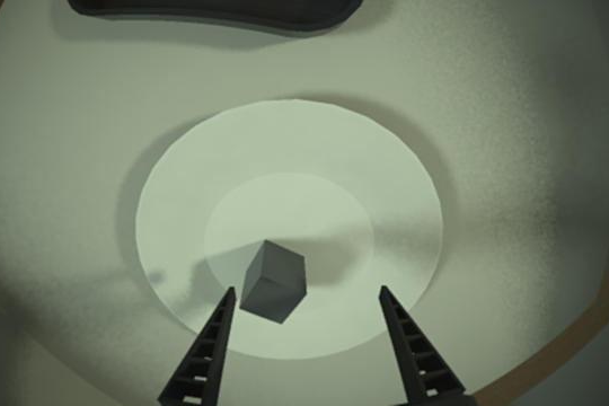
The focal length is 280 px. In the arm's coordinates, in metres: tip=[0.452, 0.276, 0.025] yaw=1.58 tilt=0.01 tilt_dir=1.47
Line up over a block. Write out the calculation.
Block: at (274, 283)
Where the gripper would land: (304, 239)
Gap right in the picture ≈ -0.022 m
Gap up in the picture ≈ -0.007 m
Picture right, in the arm's axes = (cos(yaw), sin(yaw)) = (cos(1.58), sin(1.58)) = (-0.009, 1.000)
Picture up, in the arm's axes = (-sin(yaw), cos(yaw)) = (-1.000, -0.009)
Move = gap right × picture right + gap up × picture up = -0.022 × (-0.009, 1.000) + (-0.007) × (-1.000, -0.009) = (0.007, -0.022) m
Goal = tip + move = (0.452, 0.276) + (0.007, -0.022) = (0.459, 0.254) m
Distance to move = √(0.007² + (-0.022)²) = 0.023 m
Lined up before moving (within 0.02 m)? 0.023 ≥ 0.02, so no
